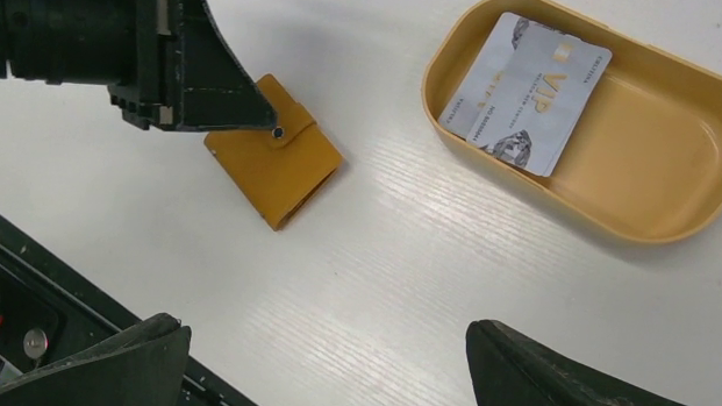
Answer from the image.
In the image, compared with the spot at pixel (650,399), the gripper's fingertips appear higher.
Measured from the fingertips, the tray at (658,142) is 11.1 inches away.
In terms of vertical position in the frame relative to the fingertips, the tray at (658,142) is further up.
